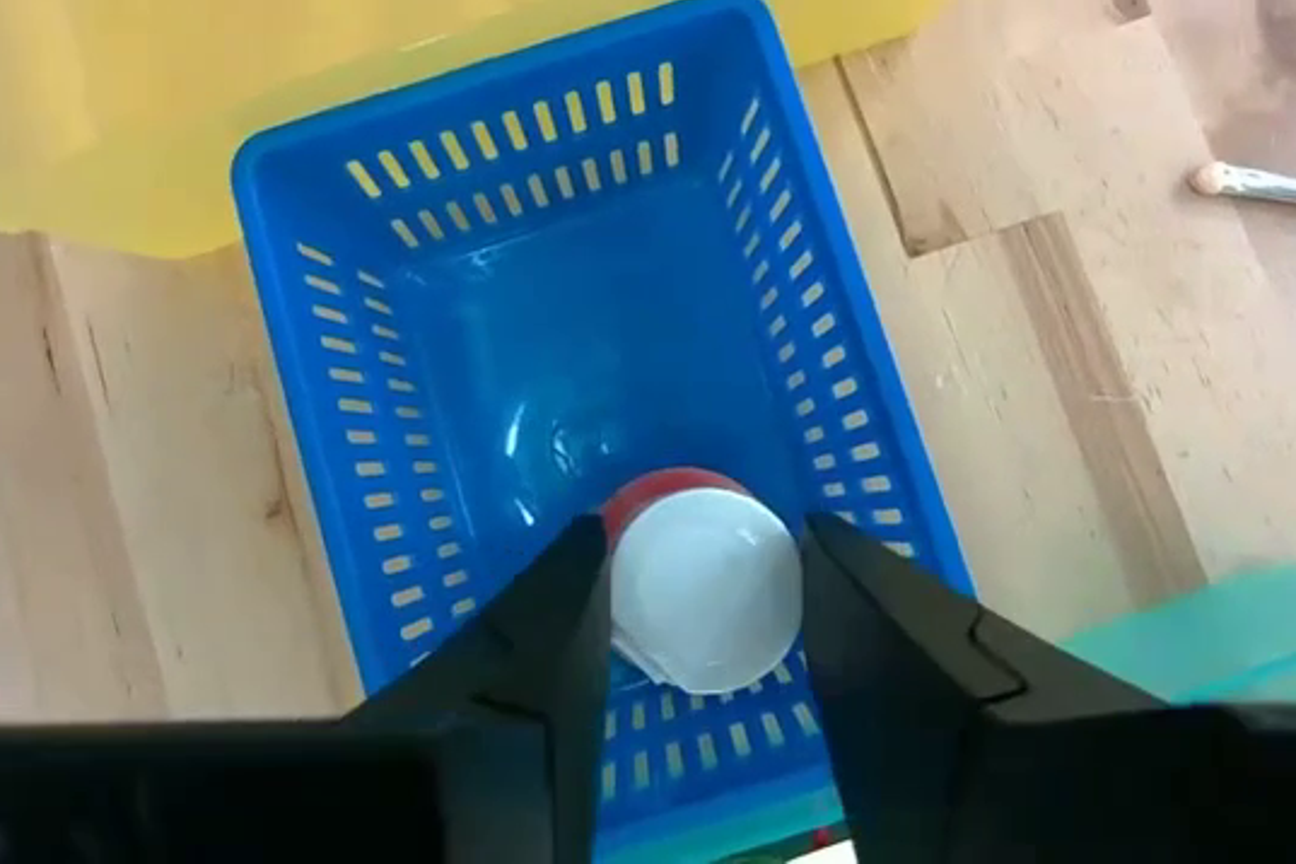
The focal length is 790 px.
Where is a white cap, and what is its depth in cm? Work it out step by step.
Position in the image: (705, 561)
Edge pixels: (705, 488), (705, 693)
Apparent size = 693 - 488 = 205 px
Physical size: about 2.6 cm
Distance from the camera = focal length * physical size / apparent size = 790 * 2.6 / 205 = 10.0 cm
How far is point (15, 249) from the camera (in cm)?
21.5
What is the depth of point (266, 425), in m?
0.209
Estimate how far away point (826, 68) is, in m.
0.215
